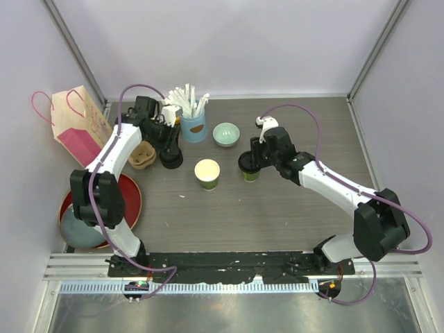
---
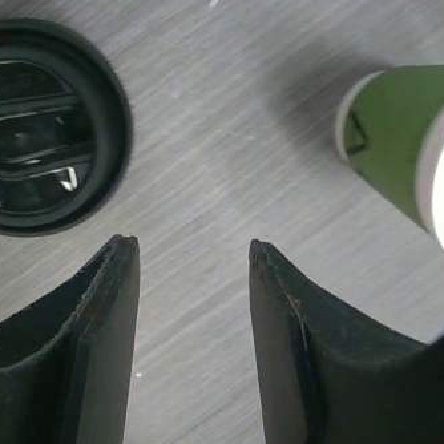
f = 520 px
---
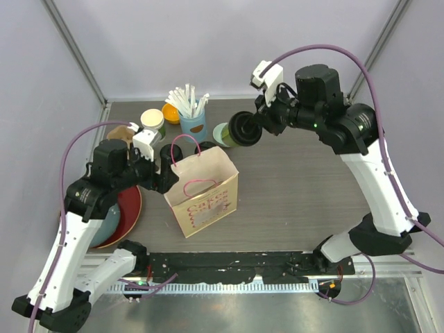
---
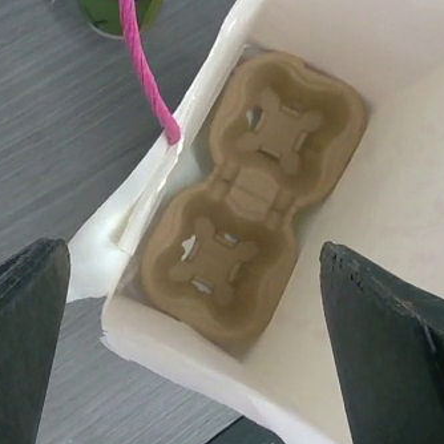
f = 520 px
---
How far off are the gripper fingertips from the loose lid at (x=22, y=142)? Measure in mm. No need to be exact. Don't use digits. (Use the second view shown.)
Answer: one hundred one millimetres
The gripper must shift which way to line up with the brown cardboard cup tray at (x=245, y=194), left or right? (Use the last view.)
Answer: right
